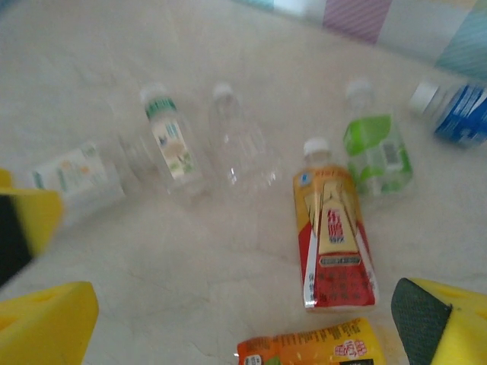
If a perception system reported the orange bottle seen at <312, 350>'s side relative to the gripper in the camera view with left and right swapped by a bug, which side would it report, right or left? left
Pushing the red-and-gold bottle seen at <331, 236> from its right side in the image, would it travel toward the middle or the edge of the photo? the middle
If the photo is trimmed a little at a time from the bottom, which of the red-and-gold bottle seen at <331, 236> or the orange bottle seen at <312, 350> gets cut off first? the orange bottle
